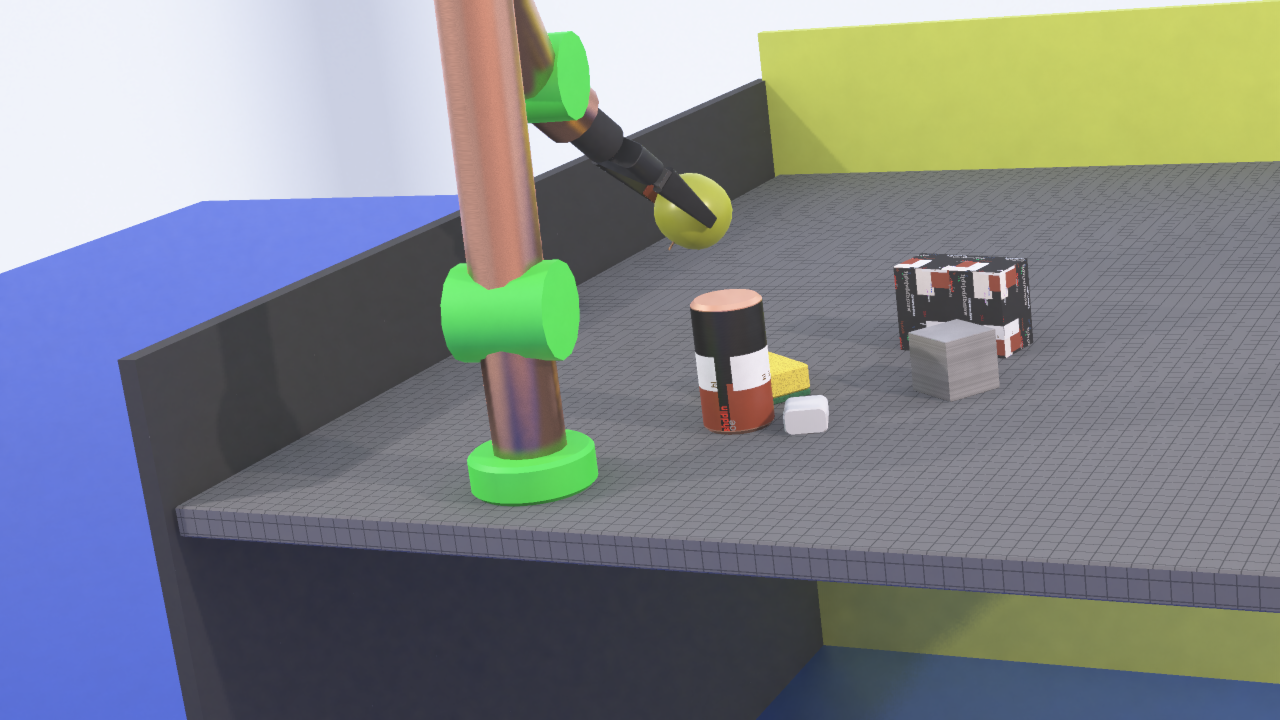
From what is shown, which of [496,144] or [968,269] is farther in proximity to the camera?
[968,269]

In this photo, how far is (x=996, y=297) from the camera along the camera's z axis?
2.003 meters

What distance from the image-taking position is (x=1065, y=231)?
2506mm

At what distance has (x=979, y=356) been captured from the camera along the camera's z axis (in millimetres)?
1909

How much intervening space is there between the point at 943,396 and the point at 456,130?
52.3 centimetres

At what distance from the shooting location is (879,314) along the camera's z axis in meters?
2.234

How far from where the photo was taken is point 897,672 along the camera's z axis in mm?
3153

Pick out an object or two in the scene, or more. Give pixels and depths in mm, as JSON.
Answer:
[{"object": "charger", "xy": [806, 415], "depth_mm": 1856}, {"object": "can", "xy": [732, 361], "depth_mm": 1863}]

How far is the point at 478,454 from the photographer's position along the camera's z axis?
180.3cm

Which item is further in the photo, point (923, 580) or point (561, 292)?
point (561, 292)

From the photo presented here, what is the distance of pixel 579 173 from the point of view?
2552mm

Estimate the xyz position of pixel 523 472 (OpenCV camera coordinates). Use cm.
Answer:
(-9.8, 9.5, 175.2)

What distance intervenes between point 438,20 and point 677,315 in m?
0.702

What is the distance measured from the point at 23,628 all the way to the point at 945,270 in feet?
7.648

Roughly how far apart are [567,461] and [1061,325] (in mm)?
611

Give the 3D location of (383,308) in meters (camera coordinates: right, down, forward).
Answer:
(-0.270, -0.054, 2.179)

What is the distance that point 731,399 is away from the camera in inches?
73.73

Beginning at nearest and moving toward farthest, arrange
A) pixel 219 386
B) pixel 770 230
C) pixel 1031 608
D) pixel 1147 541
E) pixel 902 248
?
pixel 1147 541 → pixel 219 386 → pixel 902 248 → pixel 770 230 → pixel 1031 608
